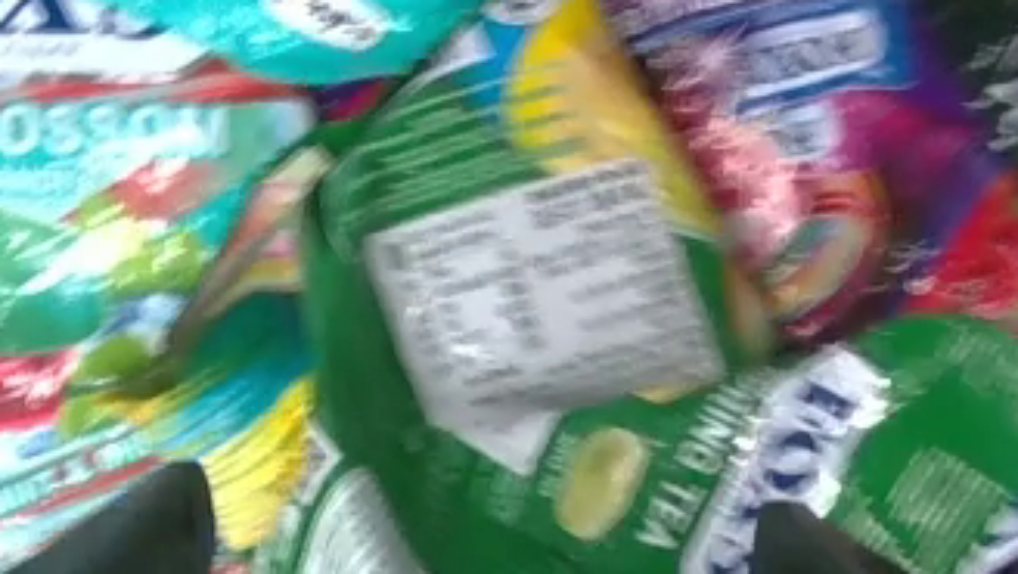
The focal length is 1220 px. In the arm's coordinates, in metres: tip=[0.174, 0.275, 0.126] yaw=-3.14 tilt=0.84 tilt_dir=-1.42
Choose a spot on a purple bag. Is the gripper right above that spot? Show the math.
Purple bag: at (817, 79)
Going straight down, the gripper lands at: (527, 476)
Gap right in the image ≈ 0.049 m
Gap up in the image ≈ 0.068 m
Image right, in the arm's axes = (cos(yaw), sin(yaw)) = (cos(-3.14), sin(-3.14)) = (-1.000, -0.002)
Image up, in the arm's axes = (-sin(yaw), cos(yaw)) = (0.002, -1.000)
Move = gap right · image right + gap up · image up = 0.049 · (-1.000, -0.002) + 0.068 · (0.002, -1.000) = (-0.049, -0.068) m
Target = tip + move = (0.174, 0.275) + (-0.049, -0.068) = (0.125, 0.207) m
Distance to move = √((-0.049)² + (-0.068)²) = 0.084 m
Lined up (within 0.02 m)? 0.084 ≥ 0.02, so no
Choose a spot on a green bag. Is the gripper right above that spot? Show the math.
Green bag: at (538, 541)
Going straight down, the gripper lands at: (527, 476)
Gap right in the image ≈ 0.002 m
Gap up in the image ≈ -0.011 m
Image right, in the arm's axes = (cos(yaw), sin(yaw)) = (cos(-3.14), sin(-3.14)) = (-1.000, -0.002)
Image up, in the arm's axes = (-sin(yaw), cos(yaw)) = (0.002, -1.000)
Move = gap right · image right + gap up · image up = 0.002 · (-1.000, -0.002) + (-0.011) · (0.002, -1.000) = (-0.002, 0.011) m
Target = tip + move = (0.174, 0.275) + (-0.002, 0.011) = (0.172, 0.286) m
Distance to move = √((-0.002)² + 0.011²) = 0.011 m
Lined up (within 0.02 m)? 0.011 < 0.02, so yes
